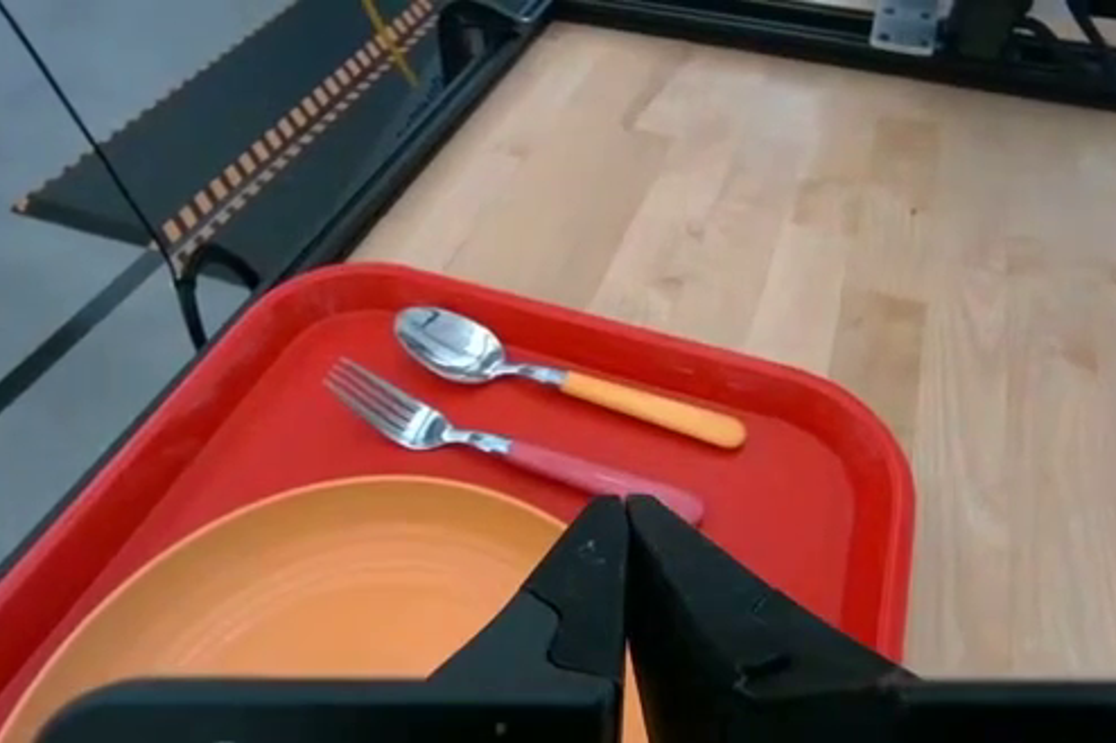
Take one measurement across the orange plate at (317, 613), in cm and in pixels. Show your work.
Actual size ≈ 20.1 cm
Edge pixels: (24, 695), (553, 517)
Size in the image = sqrt((553 - 24)^2 + (695 - 517)^2) = 558 px
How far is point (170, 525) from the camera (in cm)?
34.0
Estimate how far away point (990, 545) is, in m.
0.336
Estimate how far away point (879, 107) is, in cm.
58.0
